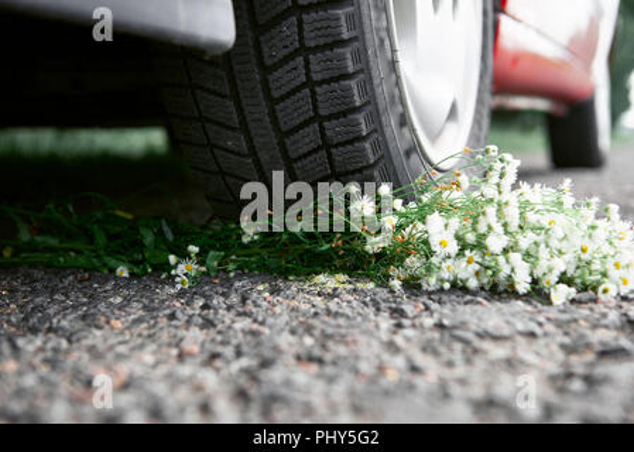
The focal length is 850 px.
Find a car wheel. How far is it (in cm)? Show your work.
Location: (583, 130)
Edge pixels: (564, 167), (609, 72)
Size in the image = sqrt((609 - 564)**2 + (167 - 72)**2) = 105 px
True size ~ 34.0 cm
Distance = focal length * true size / size in the image = 850 * 34.0 / 105 = 275.2 cm
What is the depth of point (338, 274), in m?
1.372
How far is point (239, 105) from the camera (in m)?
1.355
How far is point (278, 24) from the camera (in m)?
1.319
